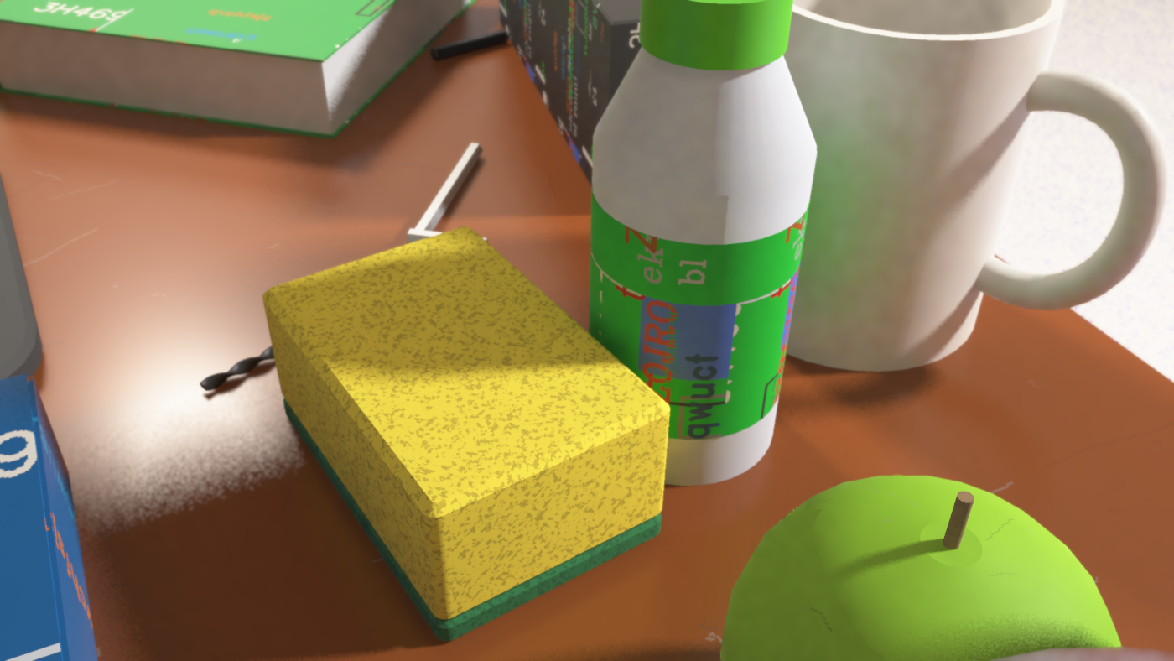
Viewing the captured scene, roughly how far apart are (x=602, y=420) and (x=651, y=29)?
0.257 feet

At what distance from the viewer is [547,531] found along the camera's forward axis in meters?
0.221

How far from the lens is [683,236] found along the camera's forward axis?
8.63 inches

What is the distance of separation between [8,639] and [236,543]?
0.063 metres

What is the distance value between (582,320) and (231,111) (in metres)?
0.185

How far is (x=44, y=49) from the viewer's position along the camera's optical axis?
41.9cm

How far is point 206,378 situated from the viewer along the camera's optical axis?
28.6 centimetres

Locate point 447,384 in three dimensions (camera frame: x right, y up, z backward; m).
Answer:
(-0.030, -0.011, -0.228)

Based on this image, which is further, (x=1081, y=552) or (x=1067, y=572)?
(x=1081, y=552)

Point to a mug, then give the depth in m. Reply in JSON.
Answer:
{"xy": [941, 172], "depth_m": 0.261}

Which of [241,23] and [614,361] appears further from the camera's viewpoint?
[241,23]

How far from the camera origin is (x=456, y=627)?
0.220 metres

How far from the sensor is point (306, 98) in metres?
0.400

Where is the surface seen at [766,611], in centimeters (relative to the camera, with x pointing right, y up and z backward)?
(2.9, -4.5, -17.2)

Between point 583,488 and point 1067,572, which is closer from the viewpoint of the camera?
point 1067,572

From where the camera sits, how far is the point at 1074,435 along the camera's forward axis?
27.7 cm

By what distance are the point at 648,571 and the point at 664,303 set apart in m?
0.060

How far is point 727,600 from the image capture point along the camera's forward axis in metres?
0.233
